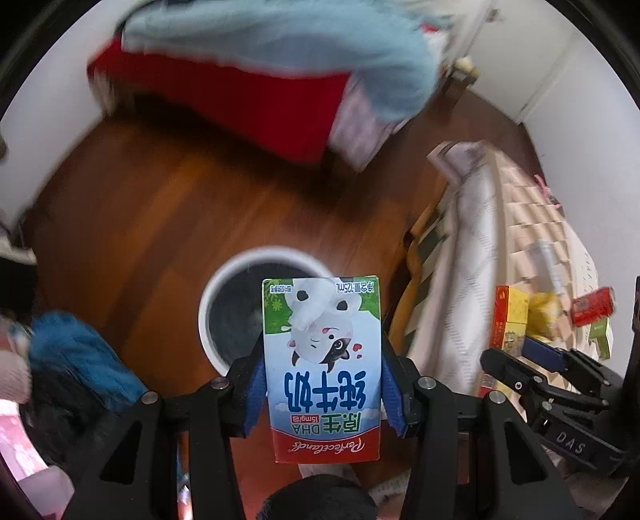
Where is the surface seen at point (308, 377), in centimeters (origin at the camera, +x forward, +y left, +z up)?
(9.3, 0.6, -4.3)

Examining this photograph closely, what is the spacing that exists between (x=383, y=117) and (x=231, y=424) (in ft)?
1.939

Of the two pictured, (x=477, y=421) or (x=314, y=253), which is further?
(x=314, y=253)

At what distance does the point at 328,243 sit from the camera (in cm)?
75.6

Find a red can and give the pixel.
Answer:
[592,306]

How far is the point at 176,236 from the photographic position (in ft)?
2.257

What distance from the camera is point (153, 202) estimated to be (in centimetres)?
71.2

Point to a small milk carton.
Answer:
(320,384)

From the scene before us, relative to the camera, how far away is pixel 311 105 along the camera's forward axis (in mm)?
534

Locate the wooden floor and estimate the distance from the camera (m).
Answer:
(160, 208), 0.709 m

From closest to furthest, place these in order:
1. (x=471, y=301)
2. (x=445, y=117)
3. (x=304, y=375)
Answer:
(x=304, y=375) < (x=471, y=301) < (x=445, y=117)

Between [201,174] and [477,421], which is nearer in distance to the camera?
[477,421]

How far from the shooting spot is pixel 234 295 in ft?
1.543

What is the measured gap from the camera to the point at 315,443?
0.088 meters

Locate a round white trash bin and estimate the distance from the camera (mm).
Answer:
(216, 296), 409 mm

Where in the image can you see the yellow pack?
(510,316)

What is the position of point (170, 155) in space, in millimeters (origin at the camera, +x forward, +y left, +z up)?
(786, 625, 475)

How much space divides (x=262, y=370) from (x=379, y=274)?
68.6 cm

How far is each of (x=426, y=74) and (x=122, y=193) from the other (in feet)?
3.570

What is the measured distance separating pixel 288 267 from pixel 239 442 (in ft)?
1.643

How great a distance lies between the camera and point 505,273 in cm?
29.7

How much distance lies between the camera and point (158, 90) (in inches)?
24.96
